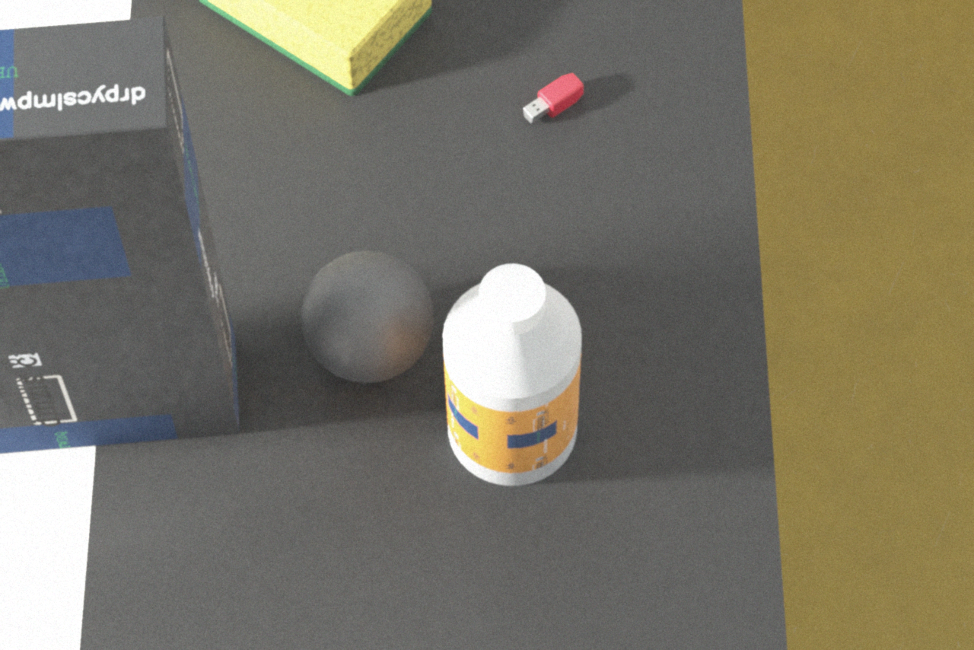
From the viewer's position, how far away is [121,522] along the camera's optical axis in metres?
1.192

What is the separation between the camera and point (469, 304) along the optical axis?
1120mm

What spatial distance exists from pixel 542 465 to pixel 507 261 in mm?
128

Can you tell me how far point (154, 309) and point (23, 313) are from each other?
0.059 metres

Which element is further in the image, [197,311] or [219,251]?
[219,251]

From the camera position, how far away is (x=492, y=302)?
1.089 metres

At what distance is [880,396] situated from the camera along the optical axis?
2103mm

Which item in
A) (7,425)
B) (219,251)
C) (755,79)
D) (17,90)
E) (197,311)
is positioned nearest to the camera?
(17,90)

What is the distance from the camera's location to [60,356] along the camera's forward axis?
1125mm

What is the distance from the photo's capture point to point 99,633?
3.818ft

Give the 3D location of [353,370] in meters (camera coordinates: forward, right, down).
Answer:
(1.188, -0.066, 0.022)

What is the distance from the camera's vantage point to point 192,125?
130.3cm

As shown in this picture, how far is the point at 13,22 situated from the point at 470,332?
1.260 feet

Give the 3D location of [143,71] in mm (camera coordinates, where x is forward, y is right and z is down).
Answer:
(977, -140, -103)

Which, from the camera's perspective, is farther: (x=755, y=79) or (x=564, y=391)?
(x=755, y=79)

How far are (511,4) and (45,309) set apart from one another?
37.4 cm

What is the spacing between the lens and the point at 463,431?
1168 millimetres
